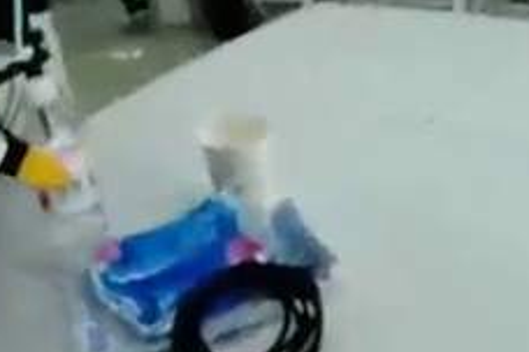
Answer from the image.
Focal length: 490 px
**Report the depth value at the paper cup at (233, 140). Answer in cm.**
Looks like 47.1 cm.

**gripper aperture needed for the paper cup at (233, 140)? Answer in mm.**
56 mm or so.

